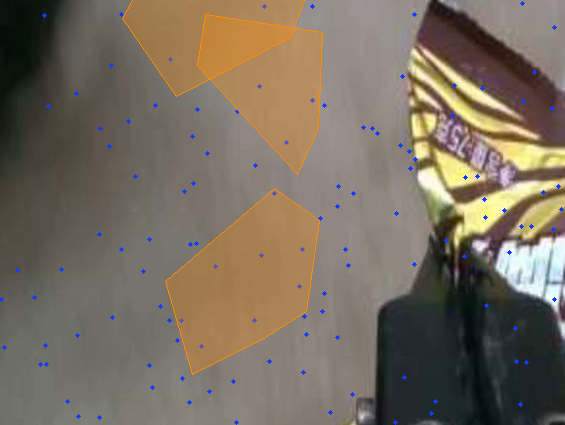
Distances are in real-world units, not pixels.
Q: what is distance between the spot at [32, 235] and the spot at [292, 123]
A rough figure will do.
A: 206 mm
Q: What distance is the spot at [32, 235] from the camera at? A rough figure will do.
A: 483 mm
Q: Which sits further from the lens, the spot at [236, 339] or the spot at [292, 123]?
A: the spot at [292, 123]
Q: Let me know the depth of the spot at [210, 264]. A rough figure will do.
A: 463 mm
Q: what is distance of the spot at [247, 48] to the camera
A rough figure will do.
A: 611 mm
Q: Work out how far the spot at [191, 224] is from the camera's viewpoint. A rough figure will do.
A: 485 mm
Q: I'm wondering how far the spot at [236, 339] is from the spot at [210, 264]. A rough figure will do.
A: 56 mm
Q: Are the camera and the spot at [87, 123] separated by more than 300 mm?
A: yes
